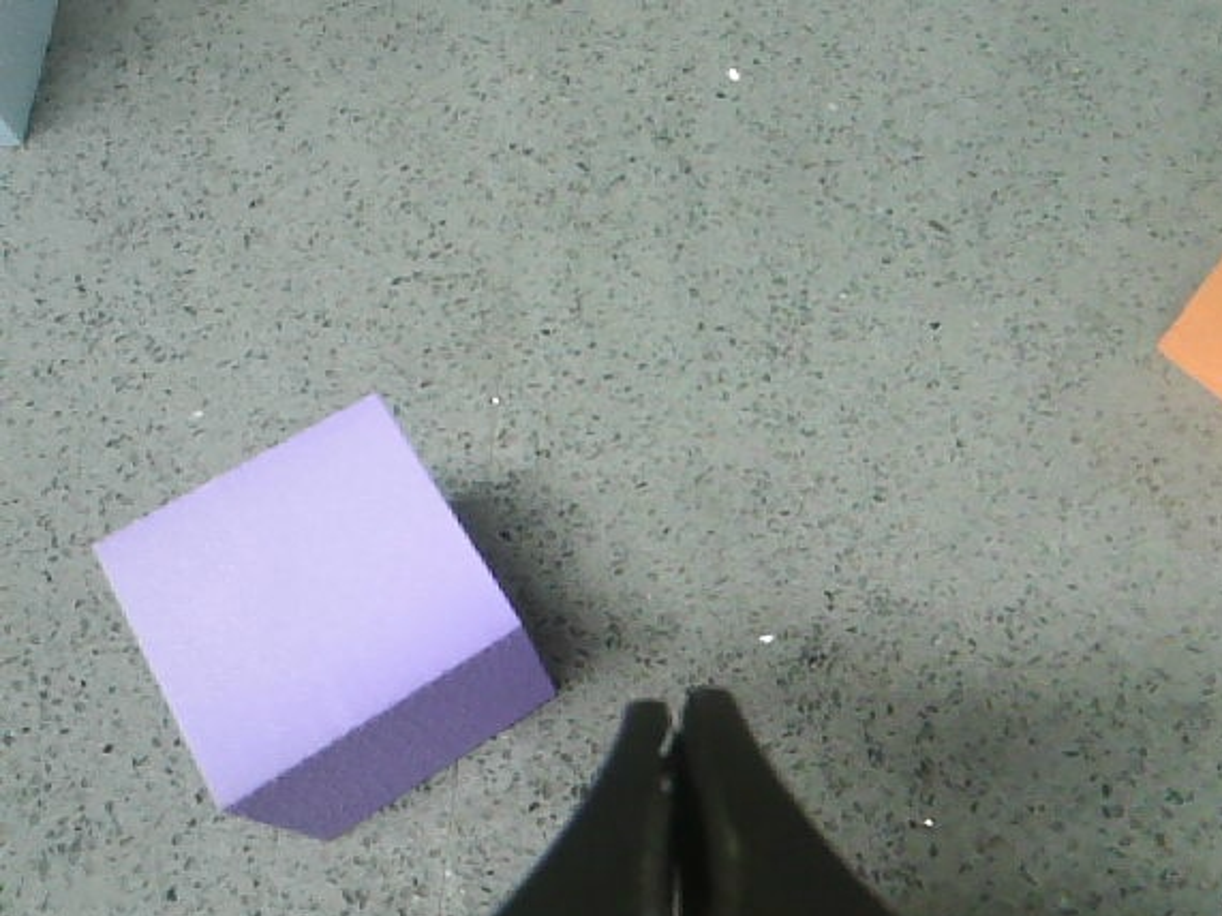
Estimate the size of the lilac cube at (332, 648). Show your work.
Physical size: about 8.0 cm
Opposite edges: (236, 469), (410, 791)
Size in pixels = sqrt((410 - 236)^2 + (791 - 469)^2) = 366 px
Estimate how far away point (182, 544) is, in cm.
20.3
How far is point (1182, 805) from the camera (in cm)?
24.2
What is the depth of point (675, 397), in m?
0.283
